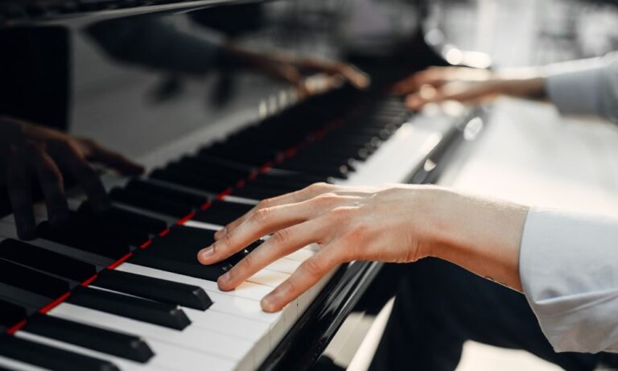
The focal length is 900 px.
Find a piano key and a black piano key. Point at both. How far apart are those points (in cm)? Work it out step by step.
Piano key: pixel (161, 332), depth ≈ 58.3 cm
Black piano key: pixel (89, 336), depth ≈ 57.0 cm
Offset across the image ≈ 4.3 cm
Depth offset = 58.3 - 57.0 = 1.3 cm
Straight-line distance = sqrt(offset across the image^2 + depth offset^2) = sqrt(4.3^2 + 1.3^2) = 4.5 cm
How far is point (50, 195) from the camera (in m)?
0.674
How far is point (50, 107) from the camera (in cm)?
68.3
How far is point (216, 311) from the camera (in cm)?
60.9
